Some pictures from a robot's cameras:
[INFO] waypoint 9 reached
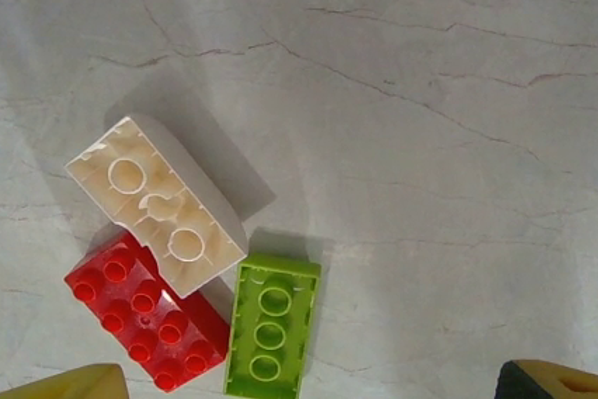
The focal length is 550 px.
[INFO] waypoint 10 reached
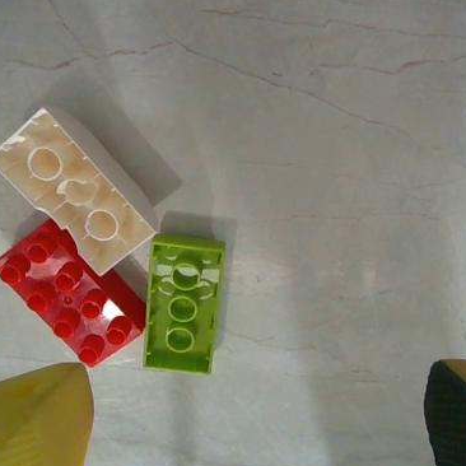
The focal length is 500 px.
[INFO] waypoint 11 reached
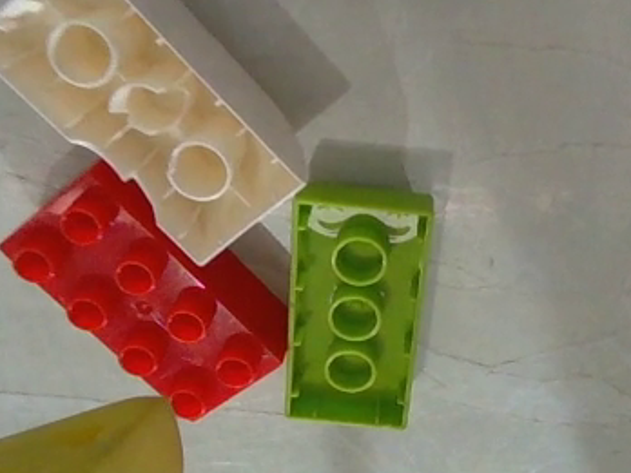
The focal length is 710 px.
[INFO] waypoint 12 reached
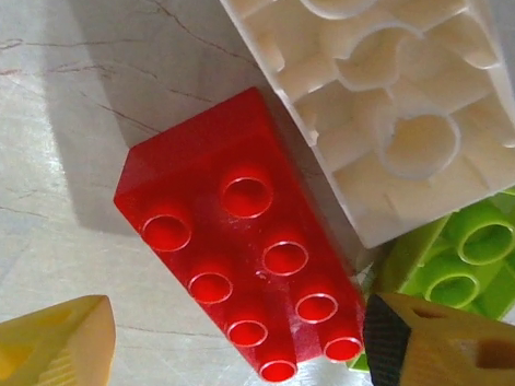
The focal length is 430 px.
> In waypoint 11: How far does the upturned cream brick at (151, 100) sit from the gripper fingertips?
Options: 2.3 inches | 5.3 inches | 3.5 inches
3.5 inches
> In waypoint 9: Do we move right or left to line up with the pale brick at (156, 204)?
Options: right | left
left
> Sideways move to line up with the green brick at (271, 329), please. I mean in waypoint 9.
left 0.6 inches
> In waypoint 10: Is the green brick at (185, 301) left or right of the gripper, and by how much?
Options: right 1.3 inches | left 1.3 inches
left 1.3 inches
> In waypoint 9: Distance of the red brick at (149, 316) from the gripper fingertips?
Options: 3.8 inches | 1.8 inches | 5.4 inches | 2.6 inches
5.4 inches
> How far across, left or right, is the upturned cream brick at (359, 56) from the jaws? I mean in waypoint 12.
right 0.7 inches
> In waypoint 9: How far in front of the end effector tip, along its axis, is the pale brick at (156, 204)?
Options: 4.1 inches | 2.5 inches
4.1 inches
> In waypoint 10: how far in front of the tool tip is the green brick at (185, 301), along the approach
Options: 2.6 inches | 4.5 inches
4.5 inches
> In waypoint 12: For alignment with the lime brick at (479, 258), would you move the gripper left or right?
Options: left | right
right
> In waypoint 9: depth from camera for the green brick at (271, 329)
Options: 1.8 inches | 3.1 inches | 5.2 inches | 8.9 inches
8.9 inches
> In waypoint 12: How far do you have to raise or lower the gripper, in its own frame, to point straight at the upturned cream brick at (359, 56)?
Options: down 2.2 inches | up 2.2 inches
up 2.2 inches
